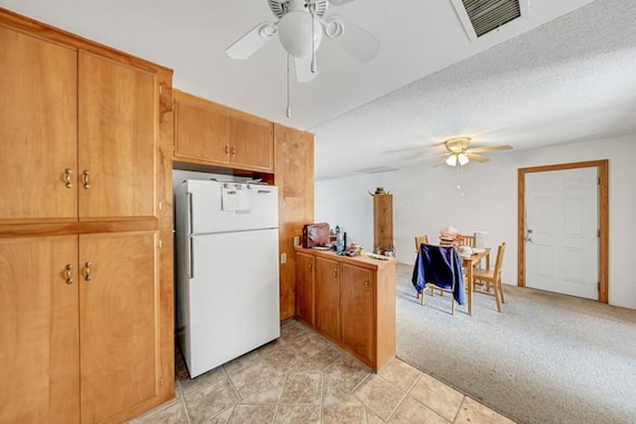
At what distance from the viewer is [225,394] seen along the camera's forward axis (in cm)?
172

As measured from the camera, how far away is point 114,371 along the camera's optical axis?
1.48 meters

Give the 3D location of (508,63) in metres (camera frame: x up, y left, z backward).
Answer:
(1.00, -1.30, -1.49)

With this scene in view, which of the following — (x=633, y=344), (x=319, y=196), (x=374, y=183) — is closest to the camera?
(x=633, y=344)

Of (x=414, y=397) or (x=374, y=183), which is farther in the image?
(x=374, y=183)

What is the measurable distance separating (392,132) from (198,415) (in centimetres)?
321

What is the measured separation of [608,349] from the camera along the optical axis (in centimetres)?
202

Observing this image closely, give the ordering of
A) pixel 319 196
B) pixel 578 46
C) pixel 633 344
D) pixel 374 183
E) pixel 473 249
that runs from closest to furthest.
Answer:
pixel 578 46 < pixel 633 344 < pixel 473 249 < pixel 374 183 < pixel 319 196

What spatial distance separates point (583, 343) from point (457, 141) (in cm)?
254

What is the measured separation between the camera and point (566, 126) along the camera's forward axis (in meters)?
2.52

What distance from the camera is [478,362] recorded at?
1.94 metres

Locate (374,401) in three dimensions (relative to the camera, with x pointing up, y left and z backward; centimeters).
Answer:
(-133, -41, -158)

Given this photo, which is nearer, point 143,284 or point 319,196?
point 143,284

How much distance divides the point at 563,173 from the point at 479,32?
355cm

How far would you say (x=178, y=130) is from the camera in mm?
1927

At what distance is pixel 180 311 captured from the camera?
2.08 meters

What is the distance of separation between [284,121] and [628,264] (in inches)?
192

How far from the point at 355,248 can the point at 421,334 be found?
1.22 meters

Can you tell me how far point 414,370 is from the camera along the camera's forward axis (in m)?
1.88

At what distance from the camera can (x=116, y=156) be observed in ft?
4.89

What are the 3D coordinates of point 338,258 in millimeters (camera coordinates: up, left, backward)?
(-440, -201, -2142)

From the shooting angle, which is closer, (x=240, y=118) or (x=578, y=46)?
(x=578, y=46)

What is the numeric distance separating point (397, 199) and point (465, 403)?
4334 millimetres
